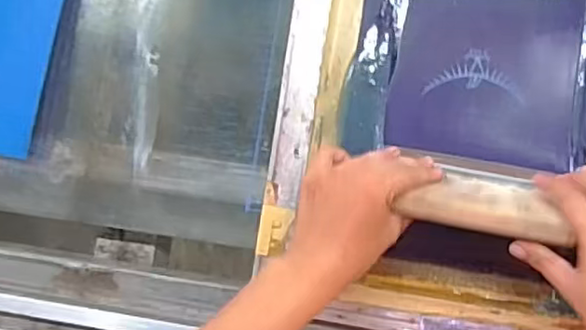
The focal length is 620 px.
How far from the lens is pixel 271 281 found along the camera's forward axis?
1.517ft

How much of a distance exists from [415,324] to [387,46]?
27.3 centimetres

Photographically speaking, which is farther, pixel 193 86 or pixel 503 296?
pixel 193 86

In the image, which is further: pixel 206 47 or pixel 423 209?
pixel 206 47

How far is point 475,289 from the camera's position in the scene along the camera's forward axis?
0.589 metres

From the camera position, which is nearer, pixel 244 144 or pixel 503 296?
pixel 503 296

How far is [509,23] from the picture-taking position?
1.909 ft

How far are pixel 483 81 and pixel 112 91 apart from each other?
0.390 m

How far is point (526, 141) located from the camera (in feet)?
1.879

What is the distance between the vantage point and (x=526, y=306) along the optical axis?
1.850ft

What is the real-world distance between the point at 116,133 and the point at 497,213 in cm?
41.7

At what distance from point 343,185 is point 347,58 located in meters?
0.194

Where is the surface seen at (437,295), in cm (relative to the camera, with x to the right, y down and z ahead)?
(14.1, 12.5, 59.4)

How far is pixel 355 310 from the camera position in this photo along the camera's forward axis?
593 millimetres

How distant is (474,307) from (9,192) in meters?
0.498

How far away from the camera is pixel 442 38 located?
0.601m

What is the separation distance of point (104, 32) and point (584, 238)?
52.9 cm

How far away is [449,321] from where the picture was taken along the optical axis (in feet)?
1.871

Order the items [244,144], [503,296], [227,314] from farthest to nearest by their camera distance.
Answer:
[244,144] > [503,296] > [227,314]

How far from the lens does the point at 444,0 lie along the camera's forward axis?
599 millimetres

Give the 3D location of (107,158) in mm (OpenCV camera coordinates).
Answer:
(-187, -10, 707)

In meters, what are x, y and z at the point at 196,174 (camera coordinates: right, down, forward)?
(-0.095, 0.008, 0.683)

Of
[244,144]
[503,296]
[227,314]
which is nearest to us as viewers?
[227,314]
